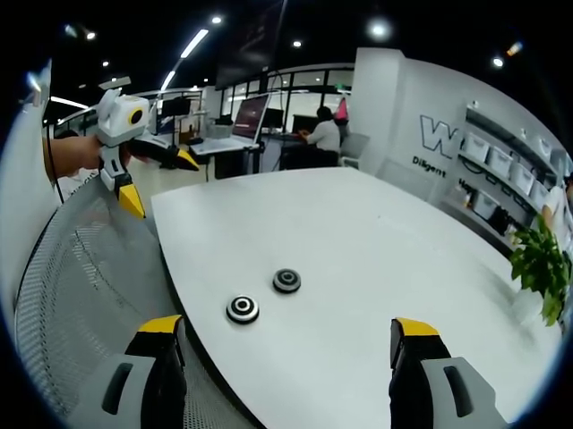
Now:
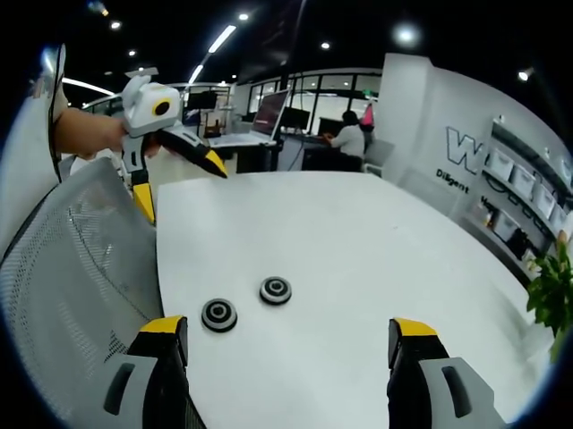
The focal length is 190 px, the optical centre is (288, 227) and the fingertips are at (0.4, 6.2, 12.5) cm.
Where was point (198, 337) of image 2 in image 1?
[224, 330]
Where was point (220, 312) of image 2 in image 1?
[244, 305]
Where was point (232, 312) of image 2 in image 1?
[254, 304]
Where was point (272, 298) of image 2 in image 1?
[286, 288]
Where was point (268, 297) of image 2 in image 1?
[282, 286]
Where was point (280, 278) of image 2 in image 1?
[290, 269]
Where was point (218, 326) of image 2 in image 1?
[242, 318]
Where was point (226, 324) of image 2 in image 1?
[250, 316]
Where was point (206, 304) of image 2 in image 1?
[230, 299]
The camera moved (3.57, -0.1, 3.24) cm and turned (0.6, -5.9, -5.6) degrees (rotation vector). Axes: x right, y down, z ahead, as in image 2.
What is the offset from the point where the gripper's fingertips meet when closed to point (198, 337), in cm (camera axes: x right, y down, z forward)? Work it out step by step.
Same point in image 1: (224, 330)
Lens distortion: too large to triangulate
Depth ≈ 17.9 cm
Right of the camera ≈ -10.7 cm
Down from the camera ≈ 13.1 cm
Offset = (right, down, depth) − fingertips = (-10.7, 13.1, 17.9) − (0.4, 6.2, 12.5) = (-11.1, 6.9, 5.4) cm
Between the fingers? no
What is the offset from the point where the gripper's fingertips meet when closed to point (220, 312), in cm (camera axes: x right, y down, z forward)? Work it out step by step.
Same point in image 1: (244, 305)
Lens distortion: too large to triangulate
Depth ≈ 19.9 cm
Right of the camera ≈ -8.1 cm
Down from the camera ≈ 10.1 cm
Offset = (right, down, depth) − fingertips = (-8.1, 10.1, 19.9) − (0.4, 6.2, 12.5) = (-8.5, 3.9, 7.4) cm
Between the fingers? no
